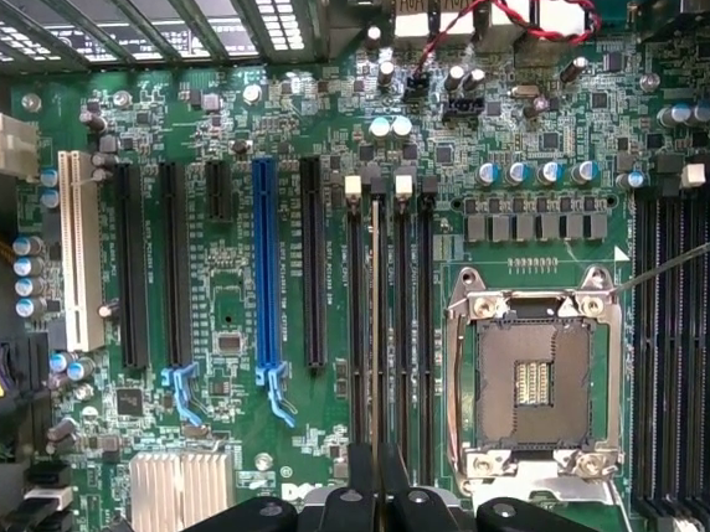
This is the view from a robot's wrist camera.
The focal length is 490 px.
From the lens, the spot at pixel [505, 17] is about 18.6 centimeters away.
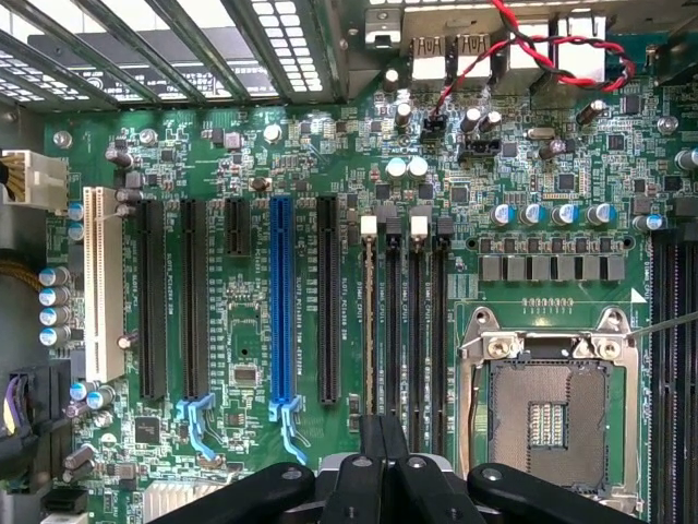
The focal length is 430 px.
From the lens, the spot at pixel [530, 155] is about 18.7 centimeters away.
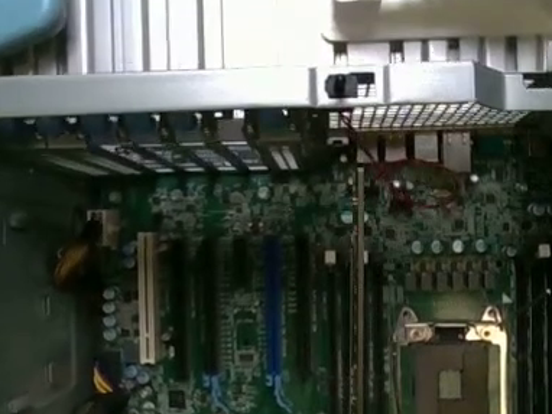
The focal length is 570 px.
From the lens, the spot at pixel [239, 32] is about 41.4 centimeters away.
